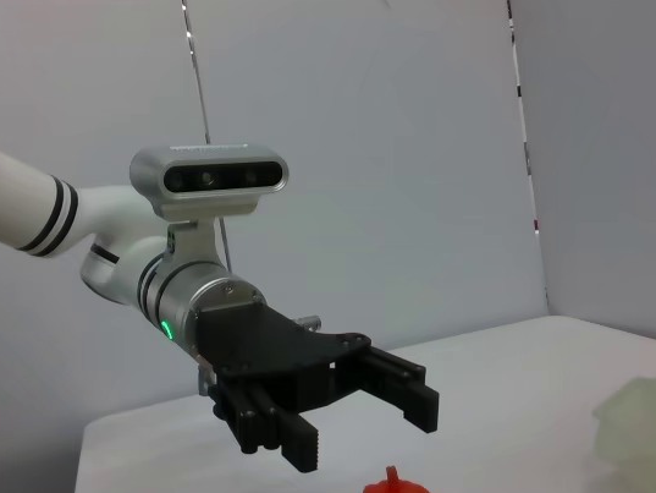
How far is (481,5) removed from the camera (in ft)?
3.013

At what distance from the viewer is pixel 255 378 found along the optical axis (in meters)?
0.372

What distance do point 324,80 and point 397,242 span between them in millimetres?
216

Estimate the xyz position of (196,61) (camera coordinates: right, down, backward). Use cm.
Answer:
(-14.6, -20.5, -81.8)

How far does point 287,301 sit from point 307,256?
0.059 m

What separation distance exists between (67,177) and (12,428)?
0.271 meters

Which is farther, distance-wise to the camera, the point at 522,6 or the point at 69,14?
the point at 522,6

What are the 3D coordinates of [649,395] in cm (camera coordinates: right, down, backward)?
(22.2, 10.3, -52.2)

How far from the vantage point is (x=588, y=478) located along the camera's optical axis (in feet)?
1.650

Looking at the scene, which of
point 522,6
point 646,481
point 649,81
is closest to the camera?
point 646,481

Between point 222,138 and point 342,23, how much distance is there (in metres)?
0.196

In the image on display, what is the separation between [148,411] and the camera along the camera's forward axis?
781 mm

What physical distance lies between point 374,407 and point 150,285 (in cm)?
29.2

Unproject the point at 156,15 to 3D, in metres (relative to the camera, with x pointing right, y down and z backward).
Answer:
(-0.186, -0.251, -0.802)

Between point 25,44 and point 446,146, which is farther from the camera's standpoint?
point 446,146

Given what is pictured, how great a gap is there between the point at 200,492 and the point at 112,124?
418mm

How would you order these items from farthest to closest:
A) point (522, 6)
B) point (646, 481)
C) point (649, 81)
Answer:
point (522, 6), point (649, 81), point (646, 481)

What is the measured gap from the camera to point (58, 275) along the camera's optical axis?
786mm

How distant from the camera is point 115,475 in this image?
62.5 cm

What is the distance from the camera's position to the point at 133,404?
820 millimetres

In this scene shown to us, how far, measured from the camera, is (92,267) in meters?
0.539

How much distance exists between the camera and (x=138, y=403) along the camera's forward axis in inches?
32.37
